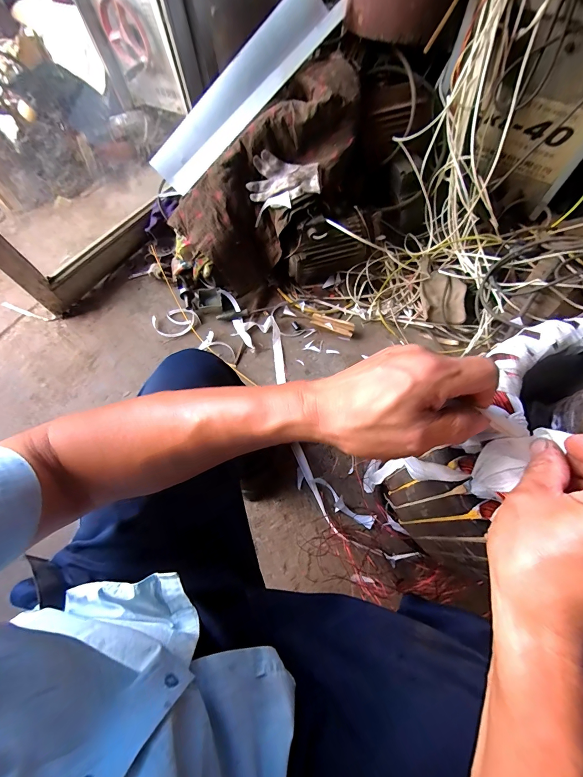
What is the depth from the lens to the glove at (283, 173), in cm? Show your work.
Opposite edges: (246, 185), (321, 185)
Physical span across the line of sight ≈ 19.9 cm
Span in pixels = 321 - 246 = 75 px
Focal length ≈ 330 px
Depth = focal length × physical span / span in pixels = 330 × 19.9 / 75 = 87.6 cm
